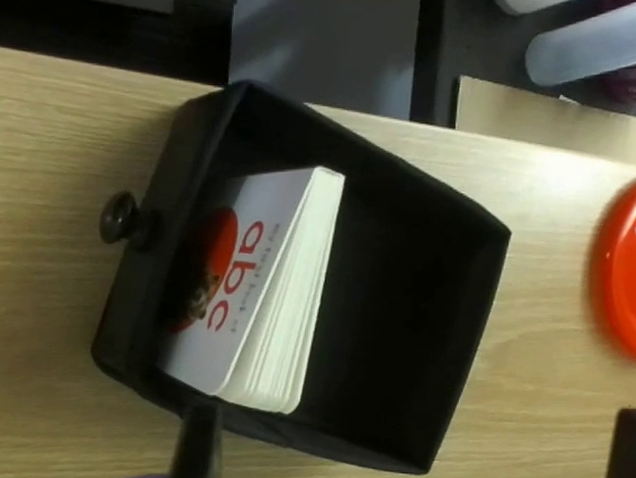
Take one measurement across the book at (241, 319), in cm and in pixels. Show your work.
True span ~ 9.2 cm
Edge pixels: (226, 400), (270, 173)
Apparent span = sqrt((270 - 226)**2 + (400 - 173)**2) = 231 px
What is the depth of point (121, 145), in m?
0.333
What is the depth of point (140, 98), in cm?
33.4
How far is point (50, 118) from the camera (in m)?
0.317
